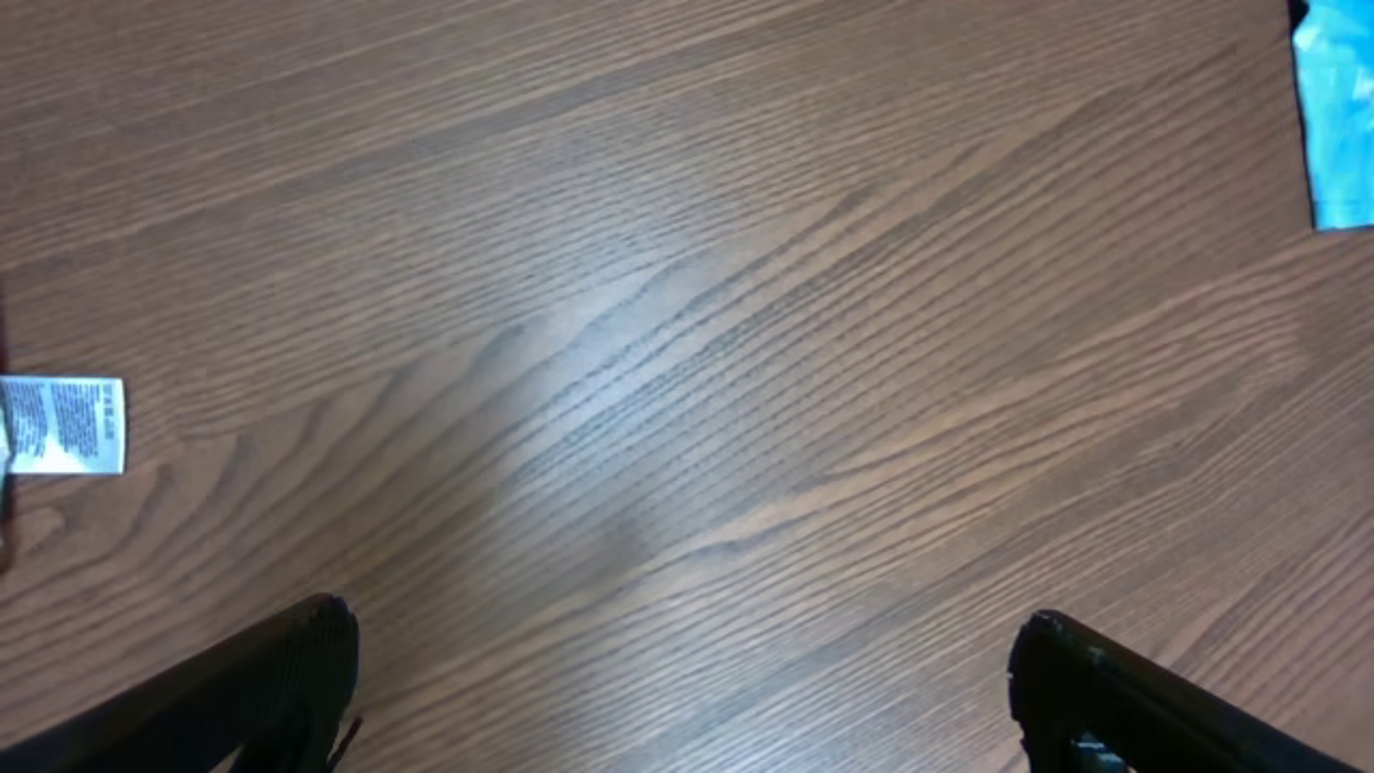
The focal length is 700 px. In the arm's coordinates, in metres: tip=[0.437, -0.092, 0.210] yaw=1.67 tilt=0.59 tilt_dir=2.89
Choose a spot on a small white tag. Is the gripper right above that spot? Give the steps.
Small white tag: pixel (65, 411)
Going straight down, the gripper lands at: (576, 508)
Gap right in the image ≈ -0.192 m
Gap up in the image ≈ 0.038 m
Image right, in the arm's axes = (cos(yaw), sin(yaw)) = (cos(1.67), sin(1.67)) = (-0.099, 0.995)
Image up, in the arm's axes = (-sin(yaw), cos(yaw)) = (-0.995, -0.099)
Move = gap right · image right + gap up · image up = -0.192 · (-0.099, 0.995) + 0.038 · (-0.995, -0.099) = (-0.019, -0.195) m
New position = tip + move = (0.437, -0.092) + (-0.019, -0.195) = (0.418, -0.287) m
Distance to move = √((-0.019)² + (-0.195)²) = 0.196 m
Lined up (within 0.02 m)? 0.196 ≥ 0.02, so no
